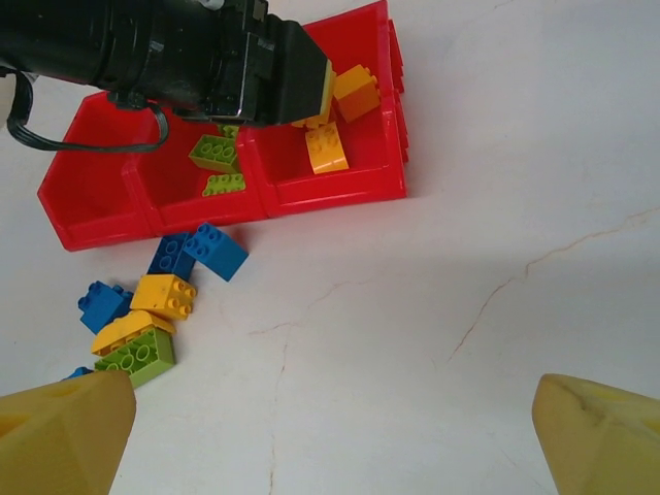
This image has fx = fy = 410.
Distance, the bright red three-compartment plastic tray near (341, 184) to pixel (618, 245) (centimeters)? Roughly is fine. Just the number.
20
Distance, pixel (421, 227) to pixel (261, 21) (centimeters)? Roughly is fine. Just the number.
19
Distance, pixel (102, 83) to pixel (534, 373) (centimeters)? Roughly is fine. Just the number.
29
